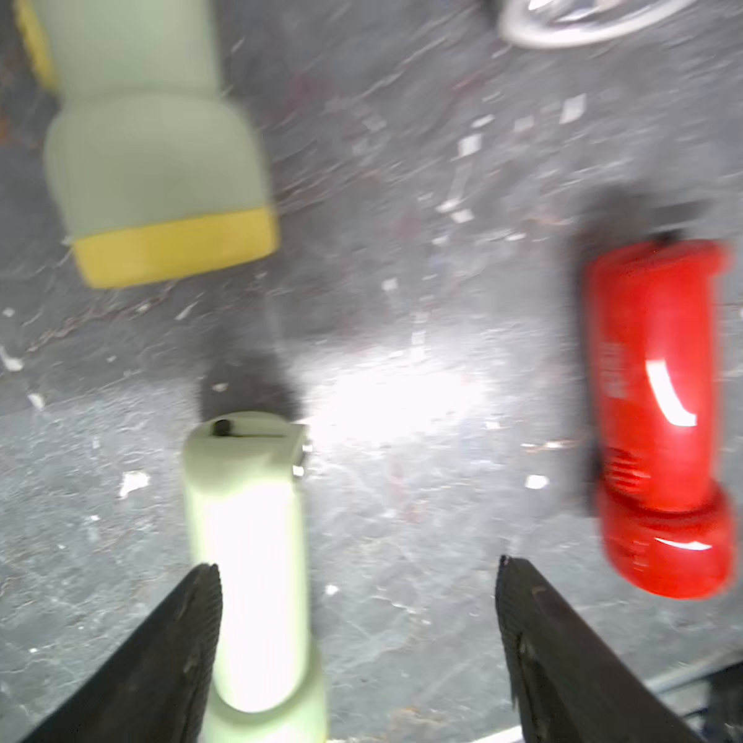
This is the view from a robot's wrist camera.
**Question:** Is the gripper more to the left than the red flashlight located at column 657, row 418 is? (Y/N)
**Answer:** Y

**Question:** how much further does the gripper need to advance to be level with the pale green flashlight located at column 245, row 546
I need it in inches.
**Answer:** 1.1 inches

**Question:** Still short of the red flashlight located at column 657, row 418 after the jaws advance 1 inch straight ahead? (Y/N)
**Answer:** Y

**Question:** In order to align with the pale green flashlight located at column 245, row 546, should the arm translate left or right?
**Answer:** Left

